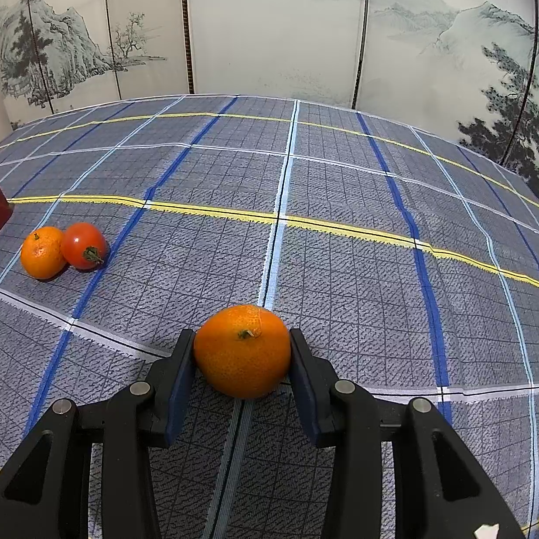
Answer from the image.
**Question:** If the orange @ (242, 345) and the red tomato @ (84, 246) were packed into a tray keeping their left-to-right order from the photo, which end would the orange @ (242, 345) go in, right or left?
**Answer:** right

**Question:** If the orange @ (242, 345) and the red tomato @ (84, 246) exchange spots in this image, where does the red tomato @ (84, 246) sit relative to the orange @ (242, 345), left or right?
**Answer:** right

